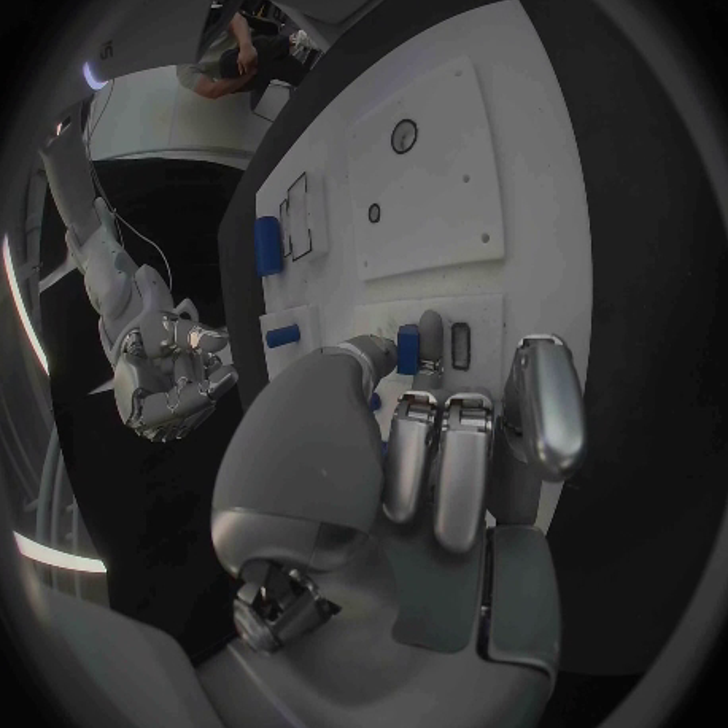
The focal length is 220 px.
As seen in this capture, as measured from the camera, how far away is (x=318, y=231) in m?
0.189

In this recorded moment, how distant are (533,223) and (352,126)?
0.499ft

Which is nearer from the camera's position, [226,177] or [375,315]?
[375,315]

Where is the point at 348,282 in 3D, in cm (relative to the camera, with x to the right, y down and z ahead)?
(-1.4, -5.9, 18.9)

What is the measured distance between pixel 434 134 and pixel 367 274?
9.4cm

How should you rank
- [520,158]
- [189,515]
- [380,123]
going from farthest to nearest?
[189,515]
[380,123]
[520,158]

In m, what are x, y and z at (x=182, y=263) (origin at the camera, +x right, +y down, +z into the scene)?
(-1.170, -0.519, 1.053)

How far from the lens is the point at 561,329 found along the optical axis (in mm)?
86

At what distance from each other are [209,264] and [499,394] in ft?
5.482

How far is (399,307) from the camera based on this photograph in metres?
0.149

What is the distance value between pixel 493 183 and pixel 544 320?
6.5cm

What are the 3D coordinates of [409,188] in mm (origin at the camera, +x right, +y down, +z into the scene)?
(29, -92, 122)

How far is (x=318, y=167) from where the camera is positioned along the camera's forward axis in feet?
0.618

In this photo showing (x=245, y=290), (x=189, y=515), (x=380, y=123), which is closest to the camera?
(x=380, y=123)

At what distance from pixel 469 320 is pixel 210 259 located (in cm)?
165.5

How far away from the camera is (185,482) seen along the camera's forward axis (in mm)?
861

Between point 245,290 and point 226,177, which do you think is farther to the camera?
point 226,177

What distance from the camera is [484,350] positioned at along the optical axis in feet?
0.372

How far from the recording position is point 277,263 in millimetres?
255

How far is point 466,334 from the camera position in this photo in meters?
0.119

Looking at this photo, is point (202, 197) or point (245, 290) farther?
point (202, 197)

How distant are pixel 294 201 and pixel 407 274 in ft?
0.471

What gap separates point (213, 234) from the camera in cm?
121.3
